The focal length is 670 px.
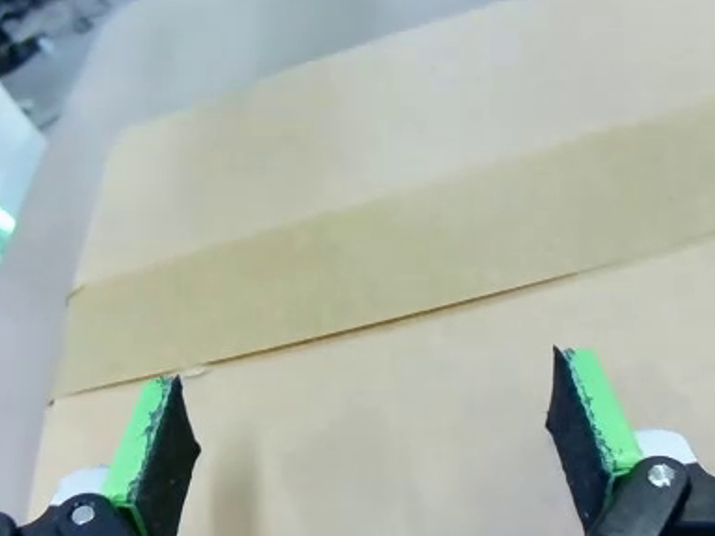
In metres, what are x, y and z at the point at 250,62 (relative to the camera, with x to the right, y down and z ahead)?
(-0.088, -0.169, 0.539)

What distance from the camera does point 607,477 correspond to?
0.326ft

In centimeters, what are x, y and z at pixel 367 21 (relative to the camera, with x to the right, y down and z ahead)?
(0.9, -19.9, 52.5)

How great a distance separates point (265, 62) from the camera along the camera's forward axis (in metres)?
0.531

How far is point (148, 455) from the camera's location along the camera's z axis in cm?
11.6

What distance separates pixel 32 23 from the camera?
342.6cm

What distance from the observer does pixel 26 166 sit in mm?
651

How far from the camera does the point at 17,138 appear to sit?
634 mm

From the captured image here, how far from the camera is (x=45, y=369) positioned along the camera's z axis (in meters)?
0.384

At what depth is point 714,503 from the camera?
0.296 ft

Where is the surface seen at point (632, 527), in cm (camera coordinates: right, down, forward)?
(3.8, 3.6, 8.4)

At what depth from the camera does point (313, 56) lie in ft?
1.682
